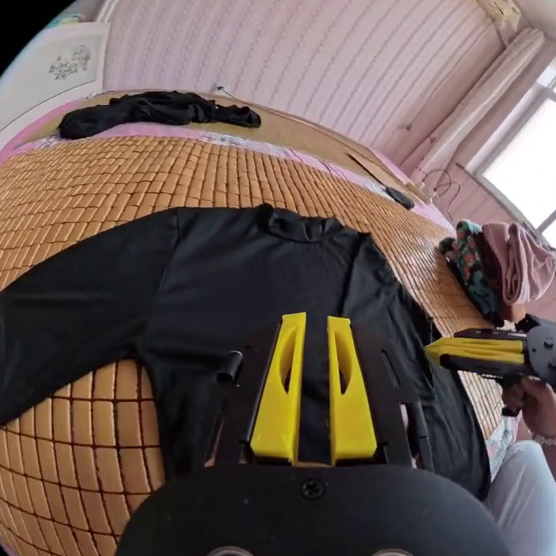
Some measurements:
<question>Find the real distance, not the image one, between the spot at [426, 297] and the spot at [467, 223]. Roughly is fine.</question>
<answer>41cm</answer>
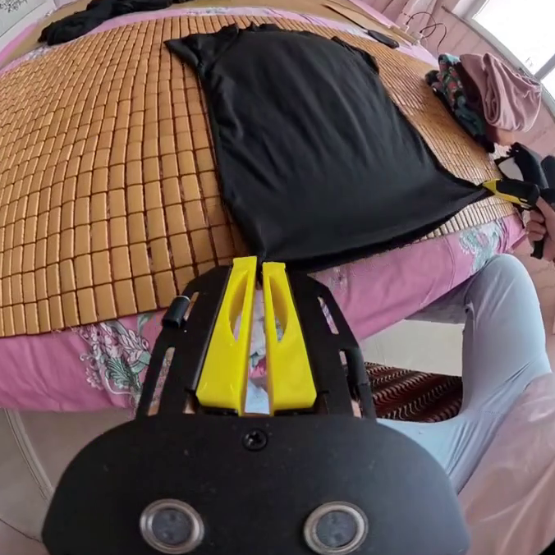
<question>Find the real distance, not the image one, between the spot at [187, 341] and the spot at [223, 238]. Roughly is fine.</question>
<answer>21cm</answer>
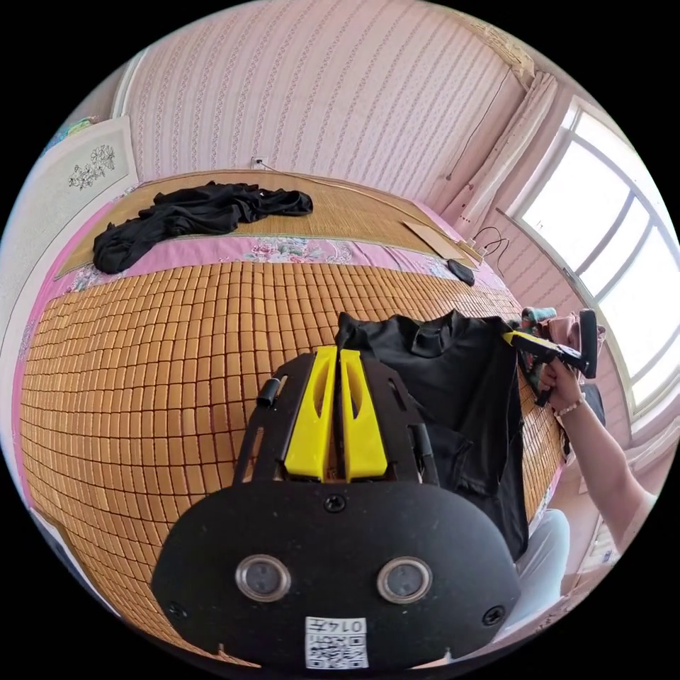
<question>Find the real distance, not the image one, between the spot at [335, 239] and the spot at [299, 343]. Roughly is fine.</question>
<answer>44cm</answer>
